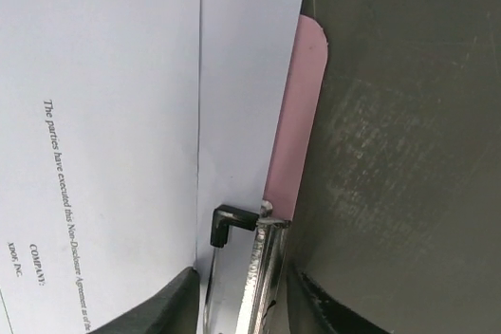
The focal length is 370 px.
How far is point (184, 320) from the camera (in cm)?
10.7
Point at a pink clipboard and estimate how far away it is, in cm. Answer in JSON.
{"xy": [310, 49], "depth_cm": 11.1}
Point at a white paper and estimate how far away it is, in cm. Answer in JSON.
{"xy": [249, 29], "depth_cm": 10.9}
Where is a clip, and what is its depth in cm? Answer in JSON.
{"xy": [269, 230], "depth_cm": 13.8}
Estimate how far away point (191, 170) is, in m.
0.130
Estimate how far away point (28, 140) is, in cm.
12.3
